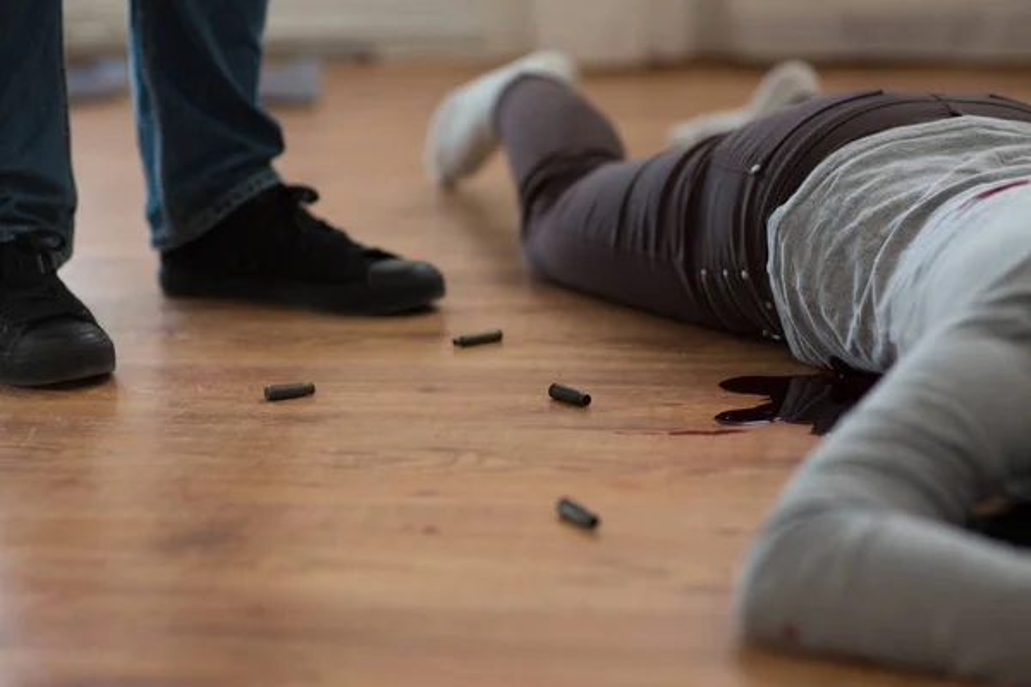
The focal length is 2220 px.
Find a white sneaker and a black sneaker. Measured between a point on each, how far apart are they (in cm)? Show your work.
White sneaker: at (475, 117), depth ≈ 243.0 cm
Black sneaker: at (298, 261), depth ≈ 213.7 cm
Offset across the image ≈ 23.6 cm
Depth offset = 243.0 - 213.7 = 29.3 cm
Total distance = √(offset across the image² + depth offset²) = √(23.6² + 29.3²) = 37.6 cm
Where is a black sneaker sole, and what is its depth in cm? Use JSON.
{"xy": [306, 294], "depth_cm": 213.6}
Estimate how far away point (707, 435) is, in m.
1.81
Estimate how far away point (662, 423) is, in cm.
183.4
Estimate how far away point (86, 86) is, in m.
3.29
